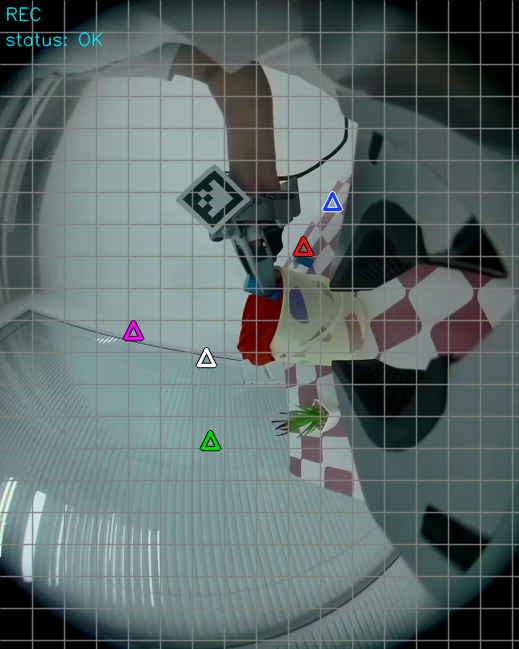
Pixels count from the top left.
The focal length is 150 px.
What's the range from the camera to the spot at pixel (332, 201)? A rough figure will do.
Somewhere near 0.41 m.
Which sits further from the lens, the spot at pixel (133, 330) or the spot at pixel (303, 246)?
The spot at pixel (133, 330) sits farther back.
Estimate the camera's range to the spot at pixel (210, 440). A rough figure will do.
Roughly 0.44 m from the viewpoint.
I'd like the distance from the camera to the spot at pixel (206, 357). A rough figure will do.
Around 0.78 m.
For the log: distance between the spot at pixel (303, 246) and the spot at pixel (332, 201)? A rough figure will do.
I'd say 0.20 m.
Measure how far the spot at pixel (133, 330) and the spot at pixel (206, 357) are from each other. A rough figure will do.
Approximately 0.48 m.
